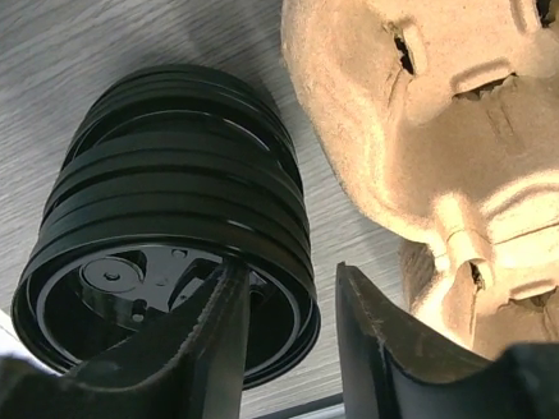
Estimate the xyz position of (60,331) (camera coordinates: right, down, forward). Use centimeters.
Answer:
(-7.0, 3.9, 16.3)

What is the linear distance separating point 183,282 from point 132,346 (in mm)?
81

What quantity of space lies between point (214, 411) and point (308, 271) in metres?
0.08

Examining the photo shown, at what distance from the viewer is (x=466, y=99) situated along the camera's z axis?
16.9 centimetres

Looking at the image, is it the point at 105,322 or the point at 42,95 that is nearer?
the point at 105,322

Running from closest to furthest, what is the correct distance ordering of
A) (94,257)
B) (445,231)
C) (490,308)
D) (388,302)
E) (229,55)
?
(388,302) < (94,257) < (445,231) < (229,55) < (490,308)

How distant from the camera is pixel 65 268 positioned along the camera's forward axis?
14.1 cm

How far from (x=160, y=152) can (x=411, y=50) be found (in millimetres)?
85

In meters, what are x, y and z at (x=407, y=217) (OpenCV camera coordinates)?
(0.039, 0.003, 0.153)

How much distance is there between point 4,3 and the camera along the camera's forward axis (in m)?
0.20

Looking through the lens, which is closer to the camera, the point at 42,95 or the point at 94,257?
the point at 94,257

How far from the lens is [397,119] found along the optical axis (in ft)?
0.51

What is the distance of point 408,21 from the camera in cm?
15.6

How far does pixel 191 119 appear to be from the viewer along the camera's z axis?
0.17m

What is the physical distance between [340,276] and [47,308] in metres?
0.09

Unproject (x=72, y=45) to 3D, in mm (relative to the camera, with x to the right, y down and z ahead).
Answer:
(-83, -66, 203)

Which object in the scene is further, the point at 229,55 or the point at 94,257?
the point at 229,55

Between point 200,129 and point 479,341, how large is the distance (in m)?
0.16

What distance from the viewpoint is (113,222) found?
13.7 centimetres

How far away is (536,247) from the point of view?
0.16 metres

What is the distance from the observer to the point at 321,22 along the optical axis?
121 mm

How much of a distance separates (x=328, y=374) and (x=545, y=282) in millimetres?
157

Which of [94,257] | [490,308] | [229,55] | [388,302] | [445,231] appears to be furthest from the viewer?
[490,308]
